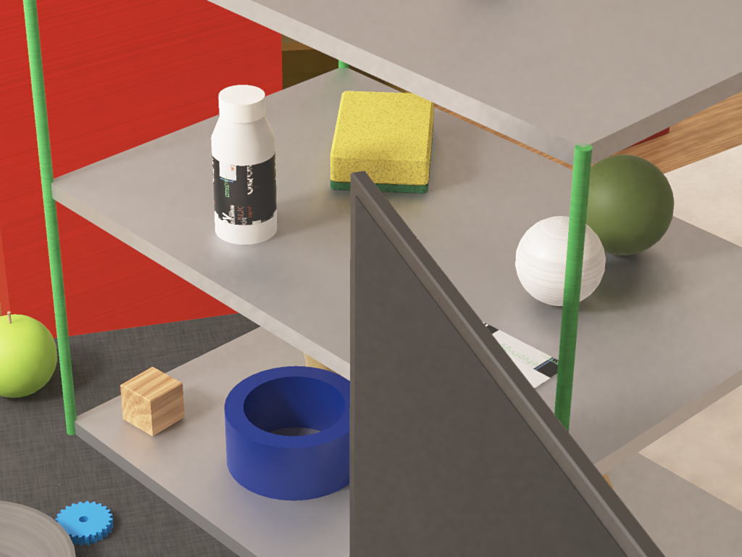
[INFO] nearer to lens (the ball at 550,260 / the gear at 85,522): The ball
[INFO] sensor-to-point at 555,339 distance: 110 cm
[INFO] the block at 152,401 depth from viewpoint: 134 cm
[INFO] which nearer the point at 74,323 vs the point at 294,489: The point at 294,489
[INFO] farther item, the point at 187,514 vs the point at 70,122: The point at 70,122
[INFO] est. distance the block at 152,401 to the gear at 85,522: 11 cm
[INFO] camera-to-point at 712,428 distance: 139 cm
